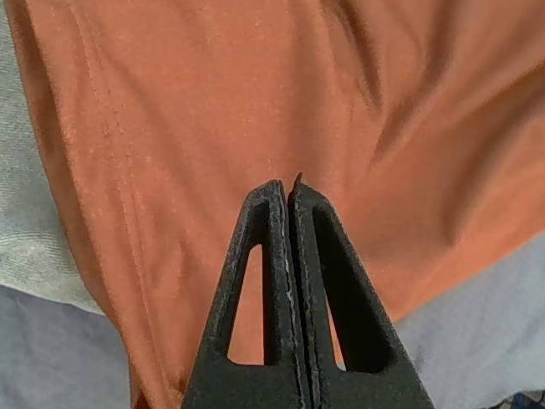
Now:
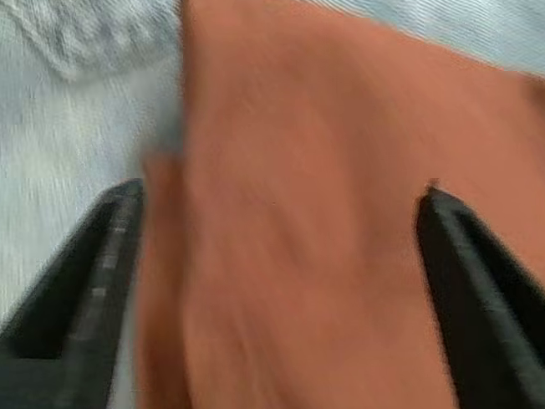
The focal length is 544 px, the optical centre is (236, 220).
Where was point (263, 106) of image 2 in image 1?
out of view
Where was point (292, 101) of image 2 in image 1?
out of view
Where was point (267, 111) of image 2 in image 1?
out of view
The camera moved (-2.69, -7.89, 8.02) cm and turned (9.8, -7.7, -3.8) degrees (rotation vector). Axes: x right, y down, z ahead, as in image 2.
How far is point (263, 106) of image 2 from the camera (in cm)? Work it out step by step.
In image 1: out of view, so can't triangulate
Depth by eye: about 16.8 cm
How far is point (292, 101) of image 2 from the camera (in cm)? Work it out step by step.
In image 1: out of view, so can't triangulate
Depth by eye: about 17.2 cm
